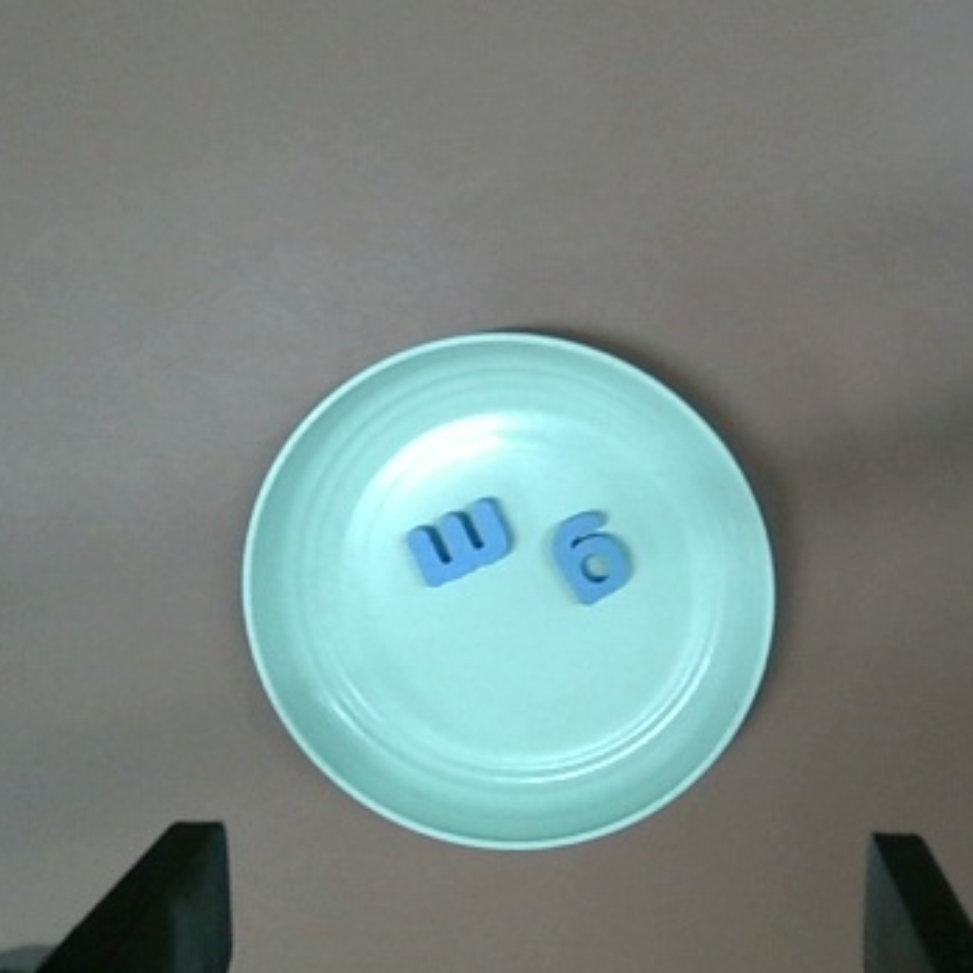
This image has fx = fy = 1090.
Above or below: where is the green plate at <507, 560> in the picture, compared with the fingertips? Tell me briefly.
In the picture, the green plate at <507, 560> is above the fingertips.
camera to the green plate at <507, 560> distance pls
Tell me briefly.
The green plate at <507, 560> appears at a camera distance of 16.7 inches.
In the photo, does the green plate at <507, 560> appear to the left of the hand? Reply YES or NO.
YES
